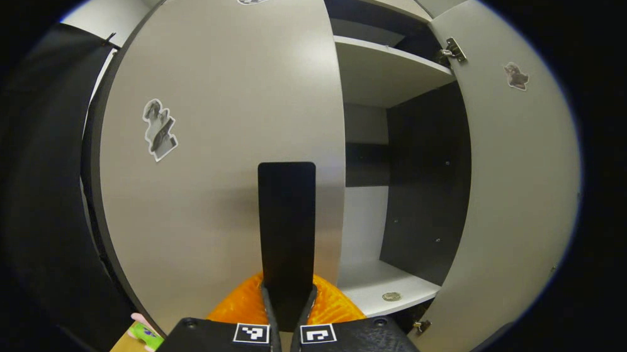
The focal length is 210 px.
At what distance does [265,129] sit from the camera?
16.1 centimetres

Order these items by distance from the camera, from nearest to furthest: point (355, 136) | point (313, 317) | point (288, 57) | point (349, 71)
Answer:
point (313, 317) < point (288, 57) < point (349, 71) < point (355, 136)

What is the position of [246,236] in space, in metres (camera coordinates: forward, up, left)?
(0.159, -0.059, 0.057)

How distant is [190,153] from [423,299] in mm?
417

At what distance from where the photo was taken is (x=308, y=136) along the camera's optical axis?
0.554 ft

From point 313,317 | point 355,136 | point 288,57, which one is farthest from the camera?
point 355,136

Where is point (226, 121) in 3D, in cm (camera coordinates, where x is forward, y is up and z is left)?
(15.3, 5.3, 7.1)

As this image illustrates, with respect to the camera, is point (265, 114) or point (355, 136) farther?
point (355, 136)

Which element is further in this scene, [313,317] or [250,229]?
[250,229]

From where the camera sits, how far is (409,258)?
0.37 m

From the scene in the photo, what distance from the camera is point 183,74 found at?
139 millimetres

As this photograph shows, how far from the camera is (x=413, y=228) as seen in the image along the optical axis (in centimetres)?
38.1

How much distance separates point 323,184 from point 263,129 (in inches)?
2.90

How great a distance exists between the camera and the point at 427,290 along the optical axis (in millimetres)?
266

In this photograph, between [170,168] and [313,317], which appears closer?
[313,317]

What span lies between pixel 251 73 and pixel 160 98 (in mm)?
90

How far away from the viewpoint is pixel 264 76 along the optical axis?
0.16 metres

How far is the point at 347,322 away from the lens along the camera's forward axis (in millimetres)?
63

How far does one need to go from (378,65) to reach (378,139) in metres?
0.27

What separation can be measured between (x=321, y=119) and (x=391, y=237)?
41.4 cm

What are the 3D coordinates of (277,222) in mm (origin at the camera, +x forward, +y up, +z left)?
(104, -28, 19)

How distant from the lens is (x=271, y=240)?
0.10m

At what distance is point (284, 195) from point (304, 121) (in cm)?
9.1
